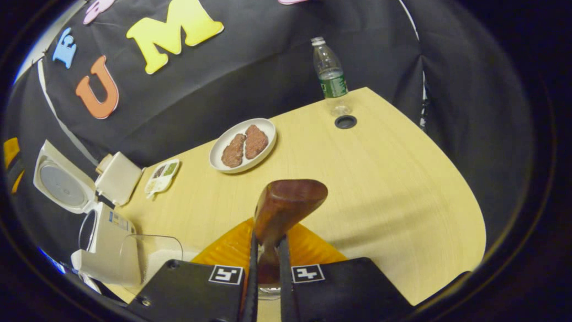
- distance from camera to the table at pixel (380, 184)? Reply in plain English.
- Somewhere near 9.8 in.
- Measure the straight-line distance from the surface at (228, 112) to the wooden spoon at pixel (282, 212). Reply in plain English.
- Close to 23.0 in.
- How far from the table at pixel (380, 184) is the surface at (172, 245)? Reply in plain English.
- About 16.6 in apart.
